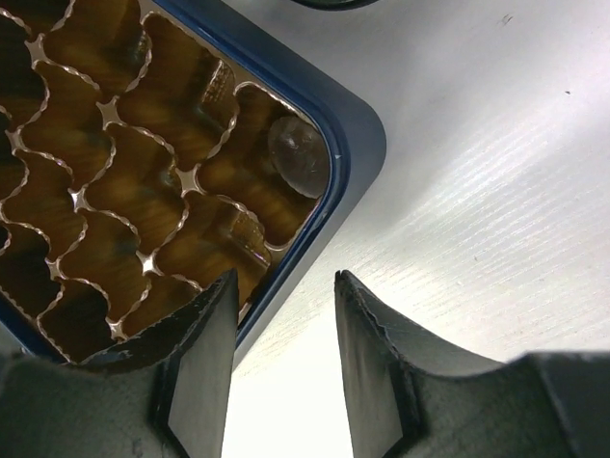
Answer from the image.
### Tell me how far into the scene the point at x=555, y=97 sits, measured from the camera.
Approx. 143 millimeters

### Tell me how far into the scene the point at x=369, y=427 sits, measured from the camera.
Approx. 80 millimeters

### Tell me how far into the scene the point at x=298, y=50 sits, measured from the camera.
Approx. 171 millimeters

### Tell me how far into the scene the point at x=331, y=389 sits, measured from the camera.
Approx. 209 millimeters

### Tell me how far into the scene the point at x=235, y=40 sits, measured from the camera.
Approx. 123 millimeters

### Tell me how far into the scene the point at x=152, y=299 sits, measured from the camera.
Approx. 186 millimeters

